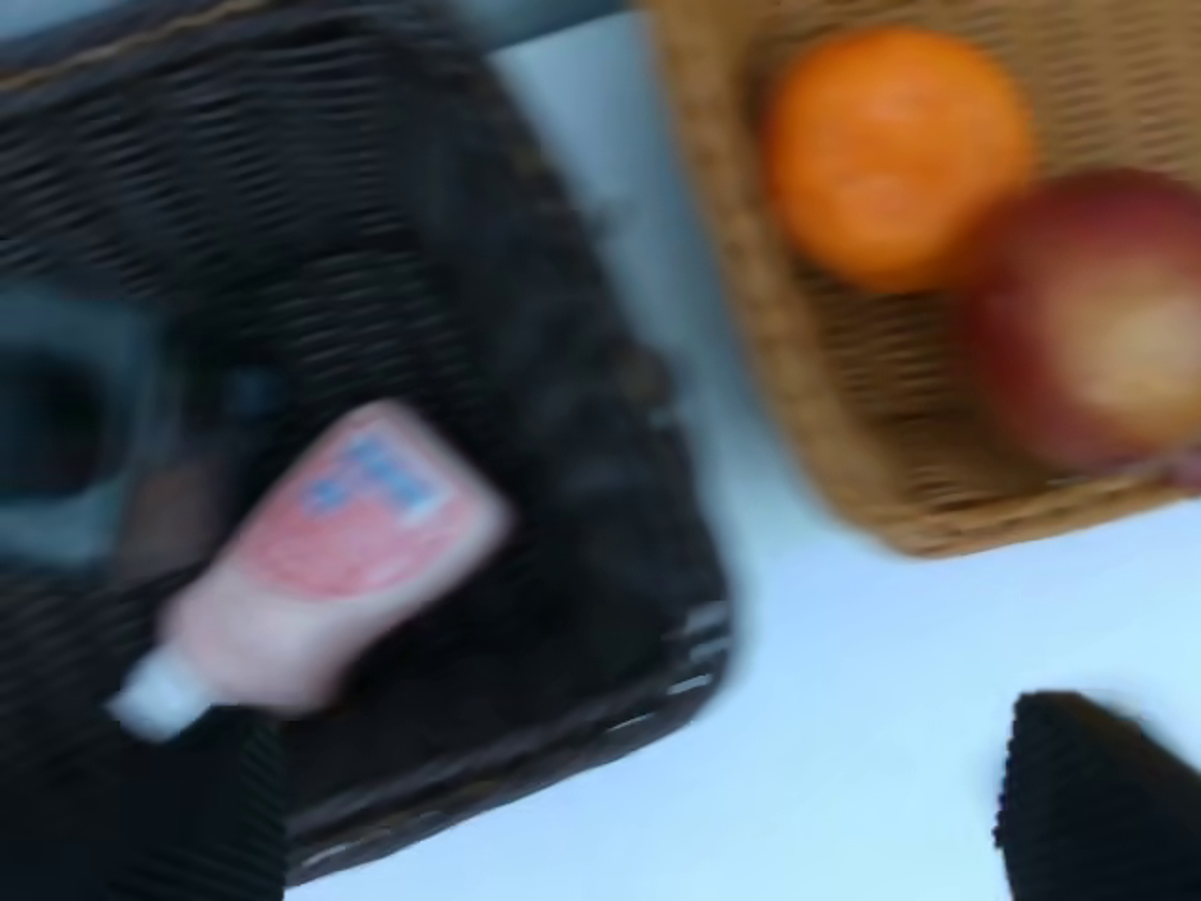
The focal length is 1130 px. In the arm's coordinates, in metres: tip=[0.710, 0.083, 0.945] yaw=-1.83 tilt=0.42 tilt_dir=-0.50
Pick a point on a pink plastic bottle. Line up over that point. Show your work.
Pink plastic bottle: pixel (378, 524)
Going straight down, the gripper lands at: (540, 561)
Gap right in the image: about -0.043 m
Gap up in the image: about 0.014 m
Image right, in the arm's axes = (cos(yaw), sin(yaw)) = (cos(-1.83), sin(-1.83)) = (-0.256, -0.967)
Image up, in the arm's axes = (-sin(yaw), cos(yaw)) = (0.967, -0.256)
Move = gap right * image right + gap up * image up = -0.043 * (-0.256, -0.967) + 0.014 * (0.967, -0.256) = (0.025, 0.038) m
Target = tip + move = (0.710, 0.083) + (0.025, 0.038) = (0.735, 0.121) m
Length of the move = sqrt(0.025^2 + 0.038^2) = 0.045 m
Already lined up (within 0.02 m)? 0.045 >= 0.02, so no
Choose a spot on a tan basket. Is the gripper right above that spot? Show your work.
Tan basket: pixel (873, 408)
Going straight down, the gripper lands at: (540, 561)
Gap right in the image: about 0.105 m
Gap up in the image: about 0.046 m
Image right, in the arm's axes = (cos(yaw), sin(yaw)) = (cos(-1.83), sin(-1.83)) = (-0.256, -0.967)
Image up, in the arm's axes = (-sin(yaw), cos(yaw)) = (0.967, -0.256)
Move = gap right * image right + gap up * image up = 0.105 * (-0.256, -0.967) + 0.046 * (0.967, -0.256) = (0.018, -0.113) m
Target = tip + move = (0.710, 0.083) + (0.018, -0.113) = (0.728, -0.030) m
Length of the move = sqrt(0.018^2 + (-0.113)^2) = 0.114 m
Lined up (within 0.02 m)? 0.114 >= 0.02, so no
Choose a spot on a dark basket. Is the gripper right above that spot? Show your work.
Dark basket: pixel (306, 177)
Going straight down, the gripper lands at: (540, 561)
Gap right in the image: about -0.065 m
Gap up in the image: about 0.110 m
Image right, in the arm's axes = (cos(yaw), sin(yaw)) = (cos(-1.83), sin(-1.83)) = (-0.256, -0.967)
Image up, in the arm's axes = (-sin(yaw), cos(yaw)) = (0.967, -0.256)
Move = gap right * image right + gap up * image up = -0.065 * (-0.256, -0.967) + 0.110 * (0.967, -0.256) = (0.123, 0.035) m
Target = tip + move = (0.710, 0.083) + (0.123, 0.035) = (0.833, 0.118) m
Length of the move = sqrt(0.123^2 + 0.035^2) = 0.128 m
Lined up (within 0.02 m)? 0.128 >= 0.02, so no
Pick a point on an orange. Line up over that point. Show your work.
Orange: pixel (897, 130)
Going straight down, the gripper lands at: (540, 561)
Gap right in the image: about 0.099 m
Gap up in the image: about 0.121 m
Image right, in the arm's axes = (cos(yaw), sin(yaw)) = (cos(-1.83), sin(-1.83)) = (-0.256, -0.967)
Image up, in the arm's axes = (-sin(yaw), cos(yaw)) = (0.967, -0.256)
Move = gap right * image right + gap up * image up = 0.099 * (-0.256, -0.967) + 0.121 * (0.967, -0.256) = (0.092, -0.127) m
Target = tip + move = (0.710, 0.083) + (0.092, -0.127) = (0.802, -0.044) m
Length of the move = sqrt(0.092^2 + (-0.127)^2) = 0.157 m
Already lined up (within 0.02 m)? 0.157 >= 0.02, so no
